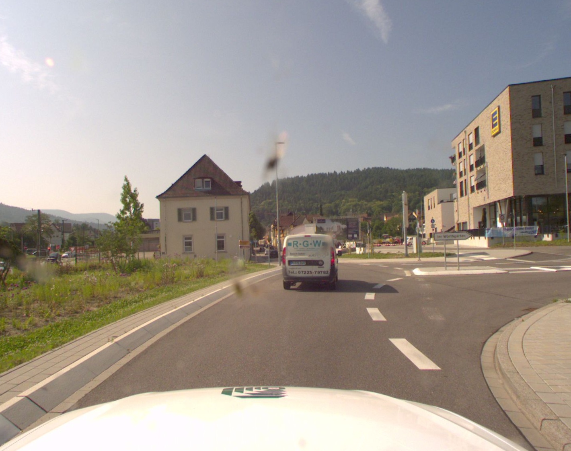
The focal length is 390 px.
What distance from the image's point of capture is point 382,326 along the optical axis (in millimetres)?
7102

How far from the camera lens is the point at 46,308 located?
30.6 feet

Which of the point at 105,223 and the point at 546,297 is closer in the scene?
the point at 546,297

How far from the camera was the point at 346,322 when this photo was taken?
7502mm

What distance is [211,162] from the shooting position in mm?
53379

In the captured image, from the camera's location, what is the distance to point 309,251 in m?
12.5

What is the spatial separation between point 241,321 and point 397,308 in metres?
3.68

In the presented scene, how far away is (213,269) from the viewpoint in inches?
853

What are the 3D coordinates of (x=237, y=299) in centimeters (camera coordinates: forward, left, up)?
(1063, 137, -203)

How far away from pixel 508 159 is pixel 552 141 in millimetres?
4176

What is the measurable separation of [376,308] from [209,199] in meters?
42.8

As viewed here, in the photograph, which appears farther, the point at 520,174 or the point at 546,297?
the point at 520,174

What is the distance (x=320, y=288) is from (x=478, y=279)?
22.8ft

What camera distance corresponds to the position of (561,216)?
162 ft

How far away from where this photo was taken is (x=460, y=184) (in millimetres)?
67354

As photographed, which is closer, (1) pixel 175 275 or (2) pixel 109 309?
(2) pixel 109 309

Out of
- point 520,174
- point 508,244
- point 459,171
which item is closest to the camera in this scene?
point 508,244

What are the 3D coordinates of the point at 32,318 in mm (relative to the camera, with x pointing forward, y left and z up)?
(7732, 5408, -1951)

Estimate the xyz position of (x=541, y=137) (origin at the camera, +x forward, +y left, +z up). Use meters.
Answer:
(45.25, -27.09, 9.27)

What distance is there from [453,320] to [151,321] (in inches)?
223

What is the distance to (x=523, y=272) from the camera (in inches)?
736

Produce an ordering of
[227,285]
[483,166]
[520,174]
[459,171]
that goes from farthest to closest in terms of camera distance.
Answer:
[459,171]
[483,166]
[520,174]
[227,285]

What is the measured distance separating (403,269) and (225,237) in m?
30.6
